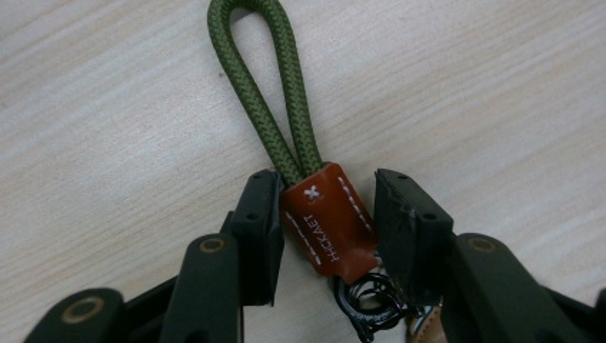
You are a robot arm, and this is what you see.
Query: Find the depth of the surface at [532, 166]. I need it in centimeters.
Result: Roughly 11.4 centimeters.
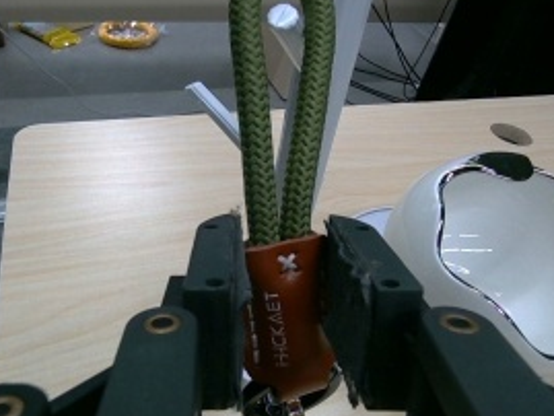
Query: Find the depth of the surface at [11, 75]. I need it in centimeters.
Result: Roughly 166.1 centimeters.
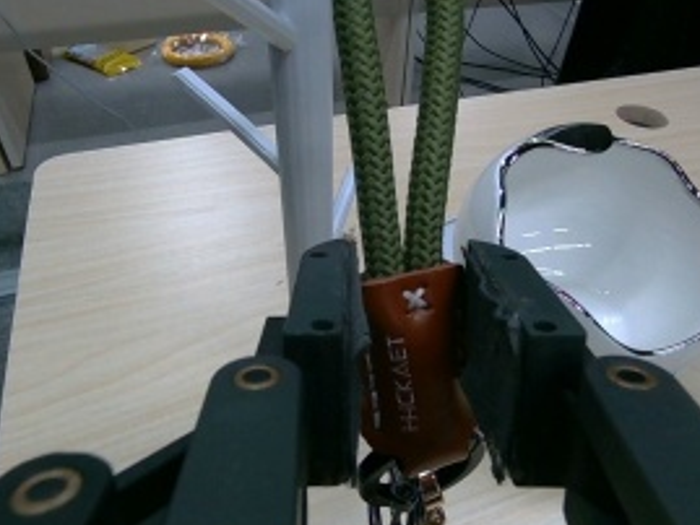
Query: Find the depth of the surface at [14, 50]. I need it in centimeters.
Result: Roughly 136.8 centimeters.
